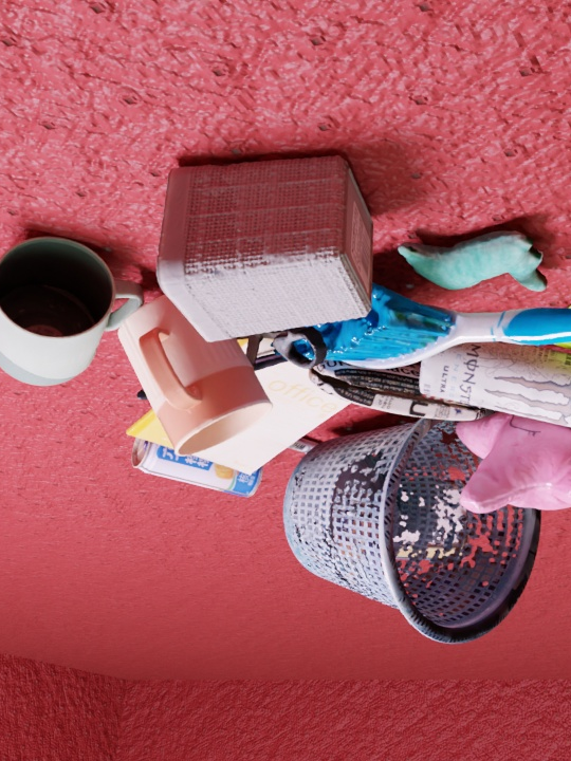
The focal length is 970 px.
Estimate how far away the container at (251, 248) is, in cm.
61.7
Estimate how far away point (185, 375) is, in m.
0.69
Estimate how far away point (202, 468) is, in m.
1.03
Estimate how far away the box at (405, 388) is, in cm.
83.7
